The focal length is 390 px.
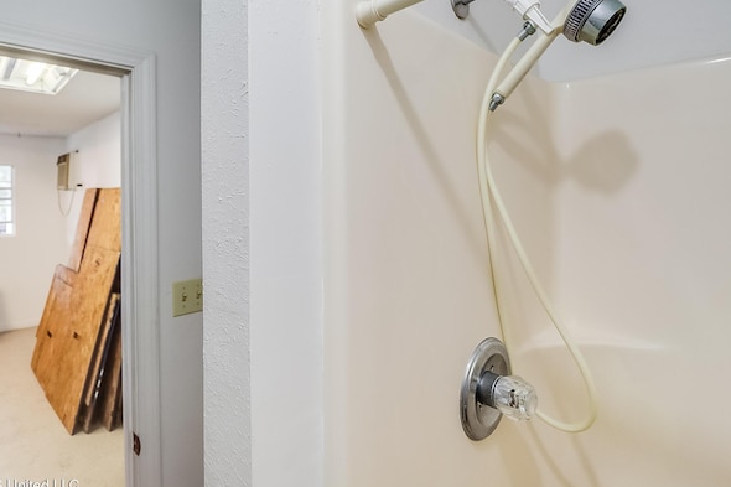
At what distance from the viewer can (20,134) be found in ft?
13.7

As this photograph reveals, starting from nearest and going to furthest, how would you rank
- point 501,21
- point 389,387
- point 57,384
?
point 389,387, point 501,21, point 57,384

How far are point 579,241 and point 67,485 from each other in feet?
8.46

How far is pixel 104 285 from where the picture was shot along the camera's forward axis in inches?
99.5

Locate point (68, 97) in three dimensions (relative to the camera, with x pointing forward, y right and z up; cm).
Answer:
(281, -211, 104)

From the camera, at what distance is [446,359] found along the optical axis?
2.28ft

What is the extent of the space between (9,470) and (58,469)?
0.79ft

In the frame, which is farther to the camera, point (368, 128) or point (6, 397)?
point (6, 397)

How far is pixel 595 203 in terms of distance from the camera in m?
1.04

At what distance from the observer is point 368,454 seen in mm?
558

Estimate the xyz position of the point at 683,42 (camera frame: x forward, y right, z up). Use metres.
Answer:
(0.94, 0.76, 0.48)

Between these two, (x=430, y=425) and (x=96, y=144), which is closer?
(x=430, y=425)

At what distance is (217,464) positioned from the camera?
0.51 metres

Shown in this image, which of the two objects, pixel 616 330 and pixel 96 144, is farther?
pixel 96 144

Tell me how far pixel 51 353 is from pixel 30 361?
31.0 inches

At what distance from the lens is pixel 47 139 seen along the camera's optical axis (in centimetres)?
435

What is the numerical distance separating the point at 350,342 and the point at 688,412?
0.84m

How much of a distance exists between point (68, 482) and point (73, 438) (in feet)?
1.49

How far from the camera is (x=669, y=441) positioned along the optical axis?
34.2 inches

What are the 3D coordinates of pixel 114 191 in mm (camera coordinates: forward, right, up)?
(2902, -1847, 383)

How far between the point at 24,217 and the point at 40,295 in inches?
34.6

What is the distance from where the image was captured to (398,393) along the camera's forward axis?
61 centimetres

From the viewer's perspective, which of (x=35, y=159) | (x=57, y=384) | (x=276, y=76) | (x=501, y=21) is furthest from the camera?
(x=35, y=159)
